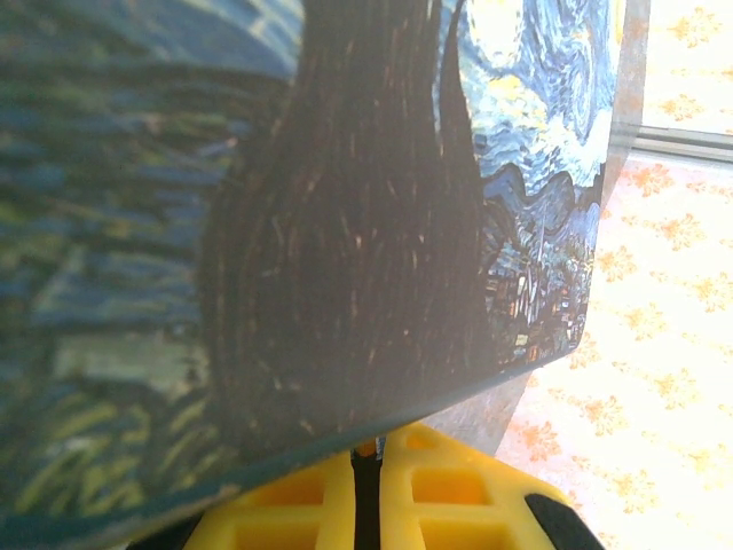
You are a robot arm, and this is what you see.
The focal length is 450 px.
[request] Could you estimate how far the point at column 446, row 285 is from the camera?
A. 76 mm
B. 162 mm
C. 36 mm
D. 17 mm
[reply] A
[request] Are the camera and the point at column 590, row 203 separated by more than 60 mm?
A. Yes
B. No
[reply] A
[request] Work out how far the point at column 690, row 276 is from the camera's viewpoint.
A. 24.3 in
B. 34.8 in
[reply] A
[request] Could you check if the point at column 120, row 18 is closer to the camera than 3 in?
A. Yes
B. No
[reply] A
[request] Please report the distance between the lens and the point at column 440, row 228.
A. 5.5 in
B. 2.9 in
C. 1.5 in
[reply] B
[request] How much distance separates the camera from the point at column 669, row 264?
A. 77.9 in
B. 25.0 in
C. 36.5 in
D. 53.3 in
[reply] B
